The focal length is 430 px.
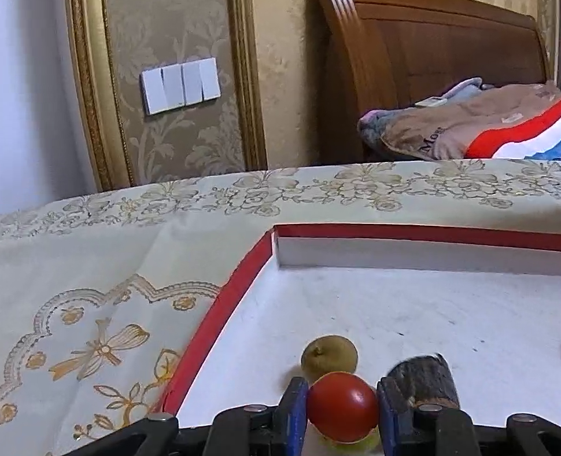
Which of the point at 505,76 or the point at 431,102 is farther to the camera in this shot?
the point at 505,76

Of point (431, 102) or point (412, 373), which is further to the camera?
point (431, 102)

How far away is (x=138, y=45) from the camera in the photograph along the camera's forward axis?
30.77 inches

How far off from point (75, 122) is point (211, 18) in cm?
36.2

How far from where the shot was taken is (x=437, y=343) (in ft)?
0.796

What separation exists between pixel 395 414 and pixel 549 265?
252 mm

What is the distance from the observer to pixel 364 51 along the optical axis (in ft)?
3.645

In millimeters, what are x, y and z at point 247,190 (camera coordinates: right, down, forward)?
(-39, -45, 508)

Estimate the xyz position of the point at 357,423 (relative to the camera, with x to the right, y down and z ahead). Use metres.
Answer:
(0.023, 0.062, 0.127)

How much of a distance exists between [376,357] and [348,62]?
0.991m

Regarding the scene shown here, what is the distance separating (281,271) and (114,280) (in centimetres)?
15.0

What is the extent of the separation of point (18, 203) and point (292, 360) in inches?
30.75

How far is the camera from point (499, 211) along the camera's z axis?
1.316 feet

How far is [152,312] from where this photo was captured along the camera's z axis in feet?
1.010

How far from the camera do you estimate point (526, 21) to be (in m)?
1.936

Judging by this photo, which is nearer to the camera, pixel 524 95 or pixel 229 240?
pixel 229 240

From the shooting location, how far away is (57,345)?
28.7 centimetres

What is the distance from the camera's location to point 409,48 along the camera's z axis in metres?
1.254

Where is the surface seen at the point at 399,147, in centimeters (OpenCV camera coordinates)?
(28.0, -19.7, 100.5)

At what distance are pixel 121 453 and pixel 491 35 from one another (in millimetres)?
2037

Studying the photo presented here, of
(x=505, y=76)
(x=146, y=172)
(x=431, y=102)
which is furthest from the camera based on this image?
(x=505, y=76)

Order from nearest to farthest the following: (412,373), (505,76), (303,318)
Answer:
(412,373) → (303,318) → (505,76)

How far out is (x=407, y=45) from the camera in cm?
124.7
